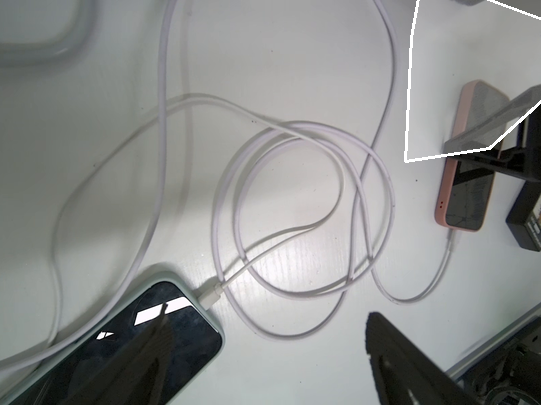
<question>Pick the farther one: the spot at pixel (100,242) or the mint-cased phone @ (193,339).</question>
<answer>the mint-cased phone @ (193,339)</answer>
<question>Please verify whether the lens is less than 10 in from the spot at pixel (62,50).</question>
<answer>yes</answer>
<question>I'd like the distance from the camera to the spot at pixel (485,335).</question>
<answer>12.2 in</answer>
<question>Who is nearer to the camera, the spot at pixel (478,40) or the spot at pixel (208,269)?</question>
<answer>the spot at pixel (208,269)</answer>
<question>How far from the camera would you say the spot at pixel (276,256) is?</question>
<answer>7.1 in</answer>
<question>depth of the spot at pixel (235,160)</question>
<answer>6.3 in</answer>
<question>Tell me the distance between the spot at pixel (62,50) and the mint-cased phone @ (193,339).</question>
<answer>7.1 in</answer>
